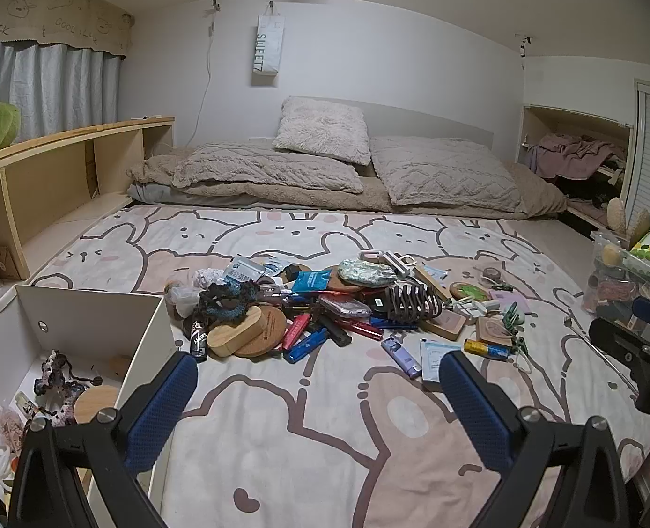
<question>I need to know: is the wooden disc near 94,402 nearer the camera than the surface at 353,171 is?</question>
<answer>Yes</answer>
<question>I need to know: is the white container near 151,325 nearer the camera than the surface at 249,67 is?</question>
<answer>Yes</answer>
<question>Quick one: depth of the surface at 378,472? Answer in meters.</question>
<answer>Roughly 0.230 meters.</answer>
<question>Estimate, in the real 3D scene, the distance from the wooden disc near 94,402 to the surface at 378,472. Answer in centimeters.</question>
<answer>approx 29.9 centimeters</answer>
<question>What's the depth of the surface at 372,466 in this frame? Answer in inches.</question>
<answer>Roughly 9.3 inches from the viewpoint.</answer>
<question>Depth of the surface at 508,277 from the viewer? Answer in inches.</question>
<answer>It's 24.7 inches away.</answer>
